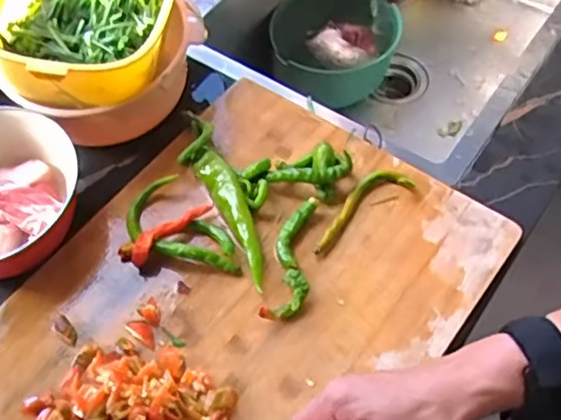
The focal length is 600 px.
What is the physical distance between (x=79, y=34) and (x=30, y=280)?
0.824 ft

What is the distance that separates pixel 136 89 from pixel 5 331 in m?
0.258

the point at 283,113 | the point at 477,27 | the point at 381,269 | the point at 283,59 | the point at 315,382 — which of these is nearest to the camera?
the point at 315,382

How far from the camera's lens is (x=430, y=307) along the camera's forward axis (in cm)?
54.3

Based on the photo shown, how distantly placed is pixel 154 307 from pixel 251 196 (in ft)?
0.476

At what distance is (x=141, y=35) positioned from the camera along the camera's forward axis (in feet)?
2.008

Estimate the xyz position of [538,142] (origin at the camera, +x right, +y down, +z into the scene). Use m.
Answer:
(0.270, -0.071, 0.666)

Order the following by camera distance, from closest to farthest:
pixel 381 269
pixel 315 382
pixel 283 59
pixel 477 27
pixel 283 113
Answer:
pixel 315 382, pixel 381 269, pixel 283 113, pixel 283 59, pixel 477 27

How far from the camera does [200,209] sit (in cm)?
58.4

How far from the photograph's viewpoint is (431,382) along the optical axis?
0.356 m

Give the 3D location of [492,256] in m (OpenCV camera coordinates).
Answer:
(0.194, 0.043, 0.571)

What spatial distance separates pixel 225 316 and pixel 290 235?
99mm

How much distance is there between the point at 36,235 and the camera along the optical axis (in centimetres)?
54.1

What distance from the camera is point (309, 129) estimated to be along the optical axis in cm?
65.1

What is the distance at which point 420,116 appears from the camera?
37.28 inches

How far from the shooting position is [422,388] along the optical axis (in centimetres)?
35.5

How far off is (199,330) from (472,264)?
25.6cm

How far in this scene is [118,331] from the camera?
1.716ft

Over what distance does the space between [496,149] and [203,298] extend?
0.350 meters

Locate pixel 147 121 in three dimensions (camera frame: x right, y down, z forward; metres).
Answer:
(-0.141, -0.094, 0.639)

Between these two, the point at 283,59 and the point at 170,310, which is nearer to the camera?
the point at 170,310

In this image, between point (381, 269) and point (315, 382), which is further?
point (381, 269)

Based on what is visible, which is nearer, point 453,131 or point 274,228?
point 274,228
